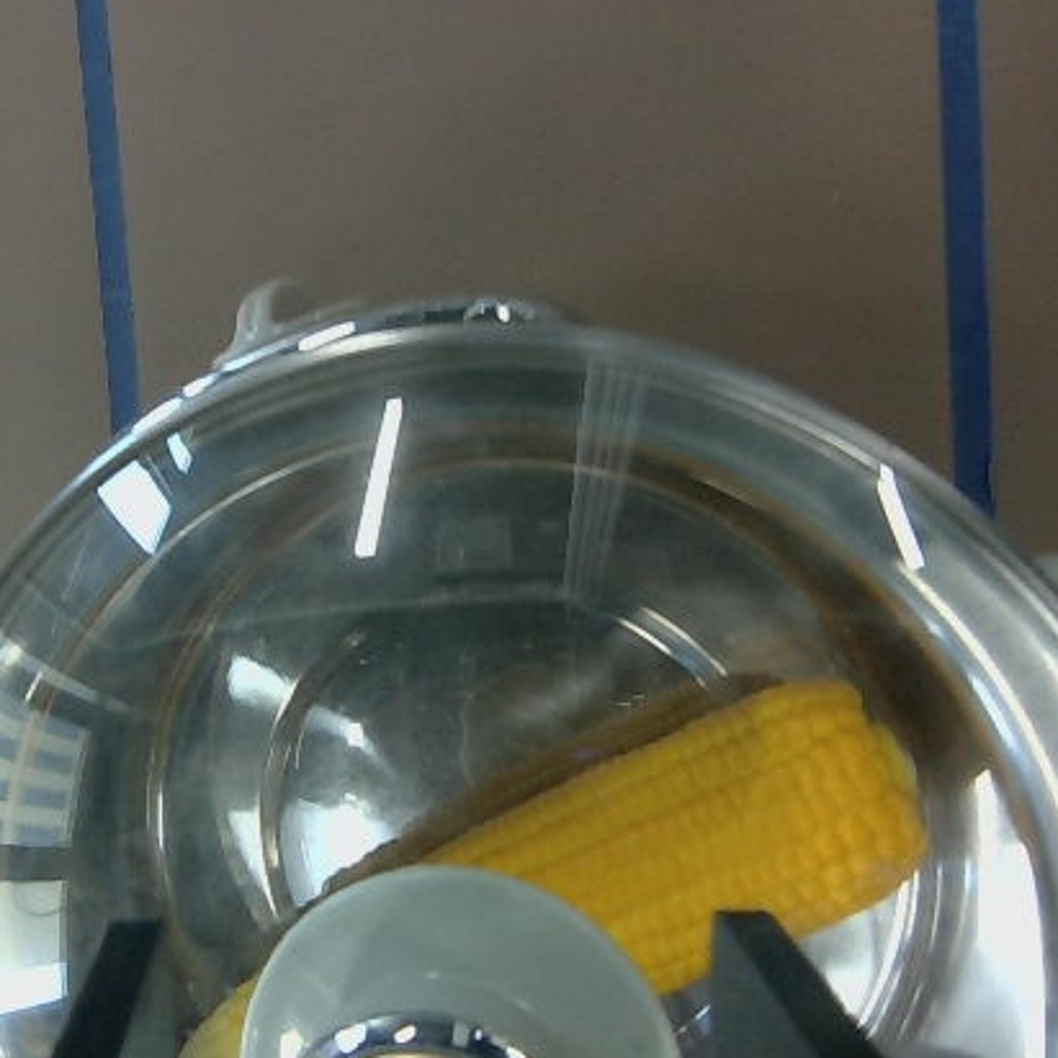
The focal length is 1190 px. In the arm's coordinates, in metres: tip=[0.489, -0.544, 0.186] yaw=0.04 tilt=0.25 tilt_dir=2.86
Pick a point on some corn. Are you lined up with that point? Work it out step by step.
Corn: pixel (770, 807)
Where the gripper would land: (452, 927)
Offset right in the image ≈ 0.052 m
Offset up in the image ≈ 0.000 m
Image right, in the arm's axes = (cos(yaw), sin(yaw)) = (cos(0.04), sin(0.04)) = (0.999, 0.040)
Image up, in the arm's axes = (-sin(yaw), cos(yaw)) = (-0.040, 0.999)
Move = offset right * image right + offset up * image up = 0.052 * (0.999, 0.040) + 0.000 * (-0.040, 0.999) = (0.052, 0.002) m
Goal = tip + move = (0.489, -0.544) + (0.052, 0.002) = (0.541, -0.542) m
Length of the move = sqrt(0.052^2 + 0.002^2) = 0.052 m
Lined up (within 0.02 m)? 0.052 >= 0.02, so no
